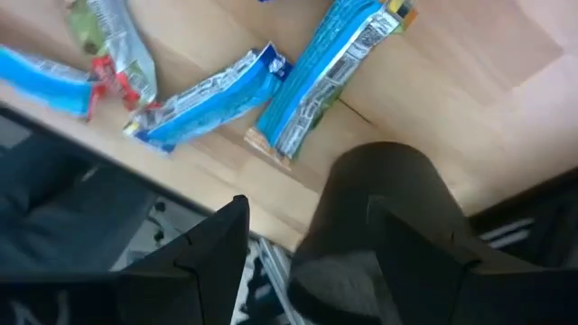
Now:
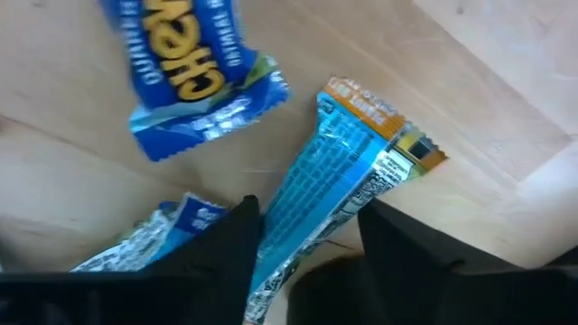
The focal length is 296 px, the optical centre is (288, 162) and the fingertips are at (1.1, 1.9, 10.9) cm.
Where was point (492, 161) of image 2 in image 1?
[486, 56]
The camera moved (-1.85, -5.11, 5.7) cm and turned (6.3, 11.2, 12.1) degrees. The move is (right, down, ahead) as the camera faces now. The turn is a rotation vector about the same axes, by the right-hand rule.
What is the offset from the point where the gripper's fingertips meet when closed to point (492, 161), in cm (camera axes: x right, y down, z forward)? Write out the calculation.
Same point in image 1: (486, 56)
Lens distortion: small
With the camera's turn undone = (486, 56) rotated by (-6.3, -11.2, -12.1) degrees = (387, 71)
Shift in x = 387 - 492 = -105 px
Pixels from centre = 387 - 288 = 99 px
Depth = (focal length × move right - pixels from centre × move ahead) / shift = (296 × (-1.85) - 99 × 5.7) / (-105) = (-547.6 - 564.3) / (-105) = -1111.9 / (-105) = 10.6 cm
Right of the camera = (x - centre x) × depth / focal length = (492 - 288) × 10.6 / 296 = 7.3 cm
Down from the camera = (y - centre y) × depth / focal length = (161 - 162) × 10.6 / 296 = 0.0 cm
From the fingertips = (right, down, depth) - fingertips = (7.3, 0.0, 10.6) - (1.1, 1.9, 10.9) = (6.2, -1.9, -0.3) cm
Between the fingers? no
